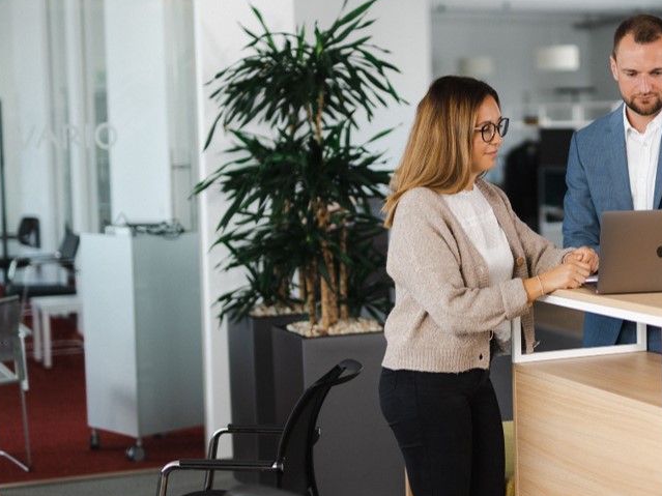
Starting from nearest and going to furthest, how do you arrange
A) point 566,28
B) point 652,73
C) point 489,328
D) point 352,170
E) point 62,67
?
point 489,328
point 652,73
point 352,170
point 62,67
point 566,28

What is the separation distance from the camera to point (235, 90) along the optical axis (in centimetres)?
499

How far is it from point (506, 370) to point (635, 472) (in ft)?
6.70

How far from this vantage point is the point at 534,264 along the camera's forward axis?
296 cm

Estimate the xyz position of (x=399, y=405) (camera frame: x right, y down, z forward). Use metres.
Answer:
(0.17, 0.39, 2.73)

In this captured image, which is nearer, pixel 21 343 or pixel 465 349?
pixel 465 349

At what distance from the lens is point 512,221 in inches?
116

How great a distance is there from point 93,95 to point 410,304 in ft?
11.0

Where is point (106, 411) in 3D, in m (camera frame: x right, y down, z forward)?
(-1.17, 0.85, 5.84)

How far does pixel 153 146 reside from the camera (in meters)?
5.77

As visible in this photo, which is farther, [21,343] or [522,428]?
[21,343]

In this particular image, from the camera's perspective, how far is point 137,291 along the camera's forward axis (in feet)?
18.9

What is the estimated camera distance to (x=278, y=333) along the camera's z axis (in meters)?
4.91

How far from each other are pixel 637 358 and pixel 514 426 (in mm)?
379

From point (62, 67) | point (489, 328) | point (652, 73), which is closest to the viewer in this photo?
point (489, 328)

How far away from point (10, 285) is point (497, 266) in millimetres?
3536

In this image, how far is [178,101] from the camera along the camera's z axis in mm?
5776

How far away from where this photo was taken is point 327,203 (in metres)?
4.75

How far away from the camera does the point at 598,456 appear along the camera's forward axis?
265 cm

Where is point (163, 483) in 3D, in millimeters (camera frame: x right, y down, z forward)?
(-459, 644, 3076)

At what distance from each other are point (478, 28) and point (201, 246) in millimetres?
13383

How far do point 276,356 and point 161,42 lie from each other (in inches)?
72.3
